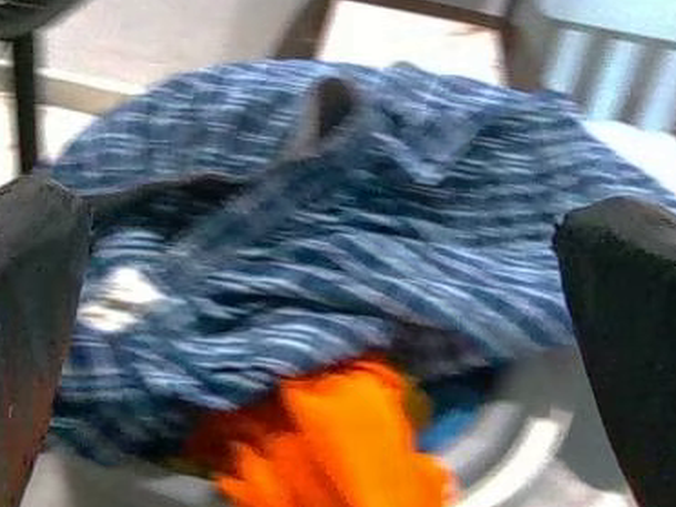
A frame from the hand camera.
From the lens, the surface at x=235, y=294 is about 40 centimeters away.
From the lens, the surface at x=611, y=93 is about 138 centimeters away.
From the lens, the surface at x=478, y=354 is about 41 centimeters away.
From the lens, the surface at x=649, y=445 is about 9 centimeters away.
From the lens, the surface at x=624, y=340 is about 9 centimeters away.
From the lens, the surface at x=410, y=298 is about 39 centimeters away.
